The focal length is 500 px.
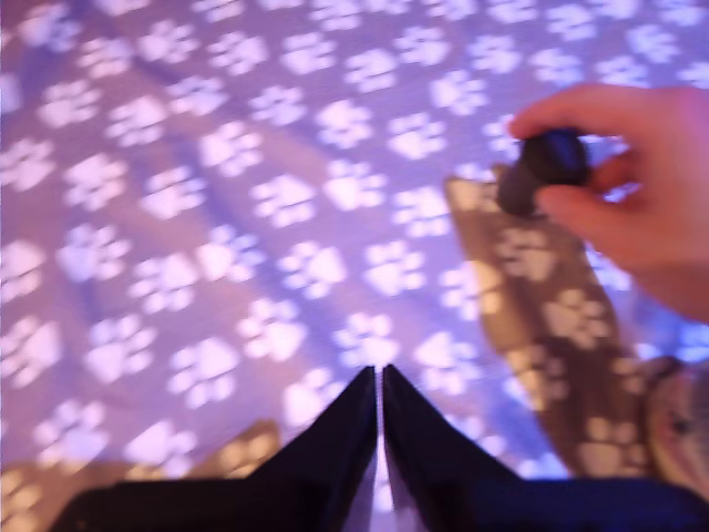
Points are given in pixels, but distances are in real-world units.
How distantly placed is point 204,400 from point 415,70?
23.5cm

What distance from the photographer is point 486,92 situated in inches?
12.54

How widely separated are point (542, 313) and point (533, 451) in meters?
0.071

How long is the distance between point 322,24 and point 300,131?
0.084m

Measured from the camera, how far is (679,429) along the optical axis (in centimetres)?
22.0

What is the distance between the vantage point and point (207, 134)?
11.63 inches

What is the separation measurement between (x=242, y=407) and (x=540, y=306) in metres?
0.163

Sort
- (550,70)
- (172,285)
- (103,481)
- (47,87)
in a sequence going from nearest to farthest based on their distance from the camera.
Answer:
(103,481), (172,285), (47,87), (550,70)

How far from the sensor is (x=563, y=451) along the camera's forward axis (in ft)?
0.799

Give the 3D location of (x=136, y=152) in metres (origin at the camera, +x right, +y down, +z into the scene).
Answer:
(-0.127, -0.068, 0.289)

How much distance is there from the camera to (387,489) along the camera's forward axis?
0.771 feet

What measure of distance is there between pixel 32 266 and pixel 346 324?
6.57 inches

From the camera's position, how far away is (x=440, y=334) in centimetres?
26.1

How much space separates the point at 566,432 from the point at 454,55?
23.7cm

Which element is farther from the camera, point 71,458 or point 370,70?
point 370,70

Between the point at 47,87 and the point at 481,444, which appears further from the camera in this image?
the point at 47,87

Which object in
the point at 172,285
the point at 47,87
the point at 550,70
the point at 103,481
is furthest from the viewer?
the point at 550,70

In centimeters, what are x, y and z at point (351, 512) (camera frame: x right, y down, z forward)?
(-0.1, 3.9, 8.1)

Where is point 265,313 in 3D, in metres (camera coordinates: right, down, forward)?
(-0.048, 0.022, 0.259)

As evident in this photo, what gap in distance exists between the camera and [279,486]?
54 mm

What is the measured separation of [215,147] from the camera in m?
0.293

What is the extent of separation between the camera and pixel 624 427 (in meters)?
0.248
